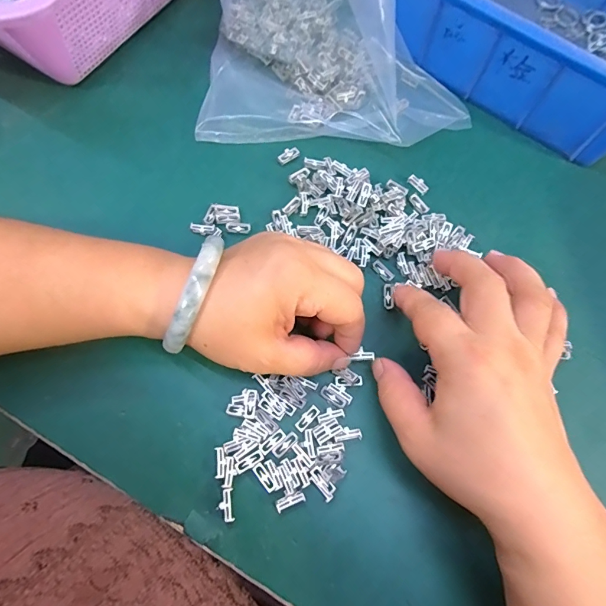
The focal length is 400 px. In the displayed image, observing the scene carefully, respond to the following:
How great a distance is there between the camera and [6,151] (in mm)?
287

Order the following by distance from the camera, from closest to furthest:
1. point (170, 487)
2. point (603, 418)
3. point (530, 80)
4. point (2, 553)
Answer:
1. point (2, 553)
2. point (170, 487)
3. point (603, 418)
4. point (530, 80)

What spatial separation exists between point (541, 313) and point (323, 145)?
0.193 meters

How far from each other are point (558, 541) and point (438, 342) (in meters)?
0.091

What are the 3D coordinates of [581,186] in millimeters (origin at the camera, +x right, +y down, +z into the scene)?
(213, -89, 304)

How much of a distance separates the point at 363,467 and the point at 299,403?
2.05 inches

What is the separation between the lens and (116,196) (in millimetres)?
286

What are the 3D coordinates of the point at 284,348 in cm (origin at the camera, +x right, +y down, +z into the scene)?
(-1.0, 2.4, 21.0)

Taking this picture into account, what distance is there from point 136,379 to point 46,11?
0.220m

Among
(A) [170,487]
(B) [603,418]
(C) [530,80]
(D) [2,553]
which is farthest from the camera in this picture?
(C) [530,80]

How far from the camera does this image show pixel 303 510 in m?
0.223

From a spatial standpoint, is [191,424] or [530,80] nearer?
[191,424]

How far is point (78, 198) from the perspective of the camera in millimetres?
284

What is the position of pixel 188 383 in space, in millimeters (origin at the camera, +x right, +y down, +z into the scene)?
(-70, 49, 241)

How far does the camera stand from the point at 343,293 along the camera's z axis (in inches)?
7.97

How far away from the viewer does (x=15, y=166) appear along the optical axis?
11.26 inches

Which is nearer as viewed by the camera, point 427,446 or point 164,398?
point 427,446

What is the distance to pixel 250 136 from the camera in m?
0.301

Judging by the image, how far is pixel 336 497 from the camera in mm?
225

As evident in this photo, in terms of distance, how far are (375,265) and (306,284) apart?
0.303 feet

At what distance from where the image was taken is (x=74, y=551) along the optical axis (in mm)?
173

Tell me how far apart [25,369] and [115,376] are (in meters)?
0.051

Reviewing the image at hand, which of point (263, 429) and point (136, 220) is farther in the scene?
point (136, 220)
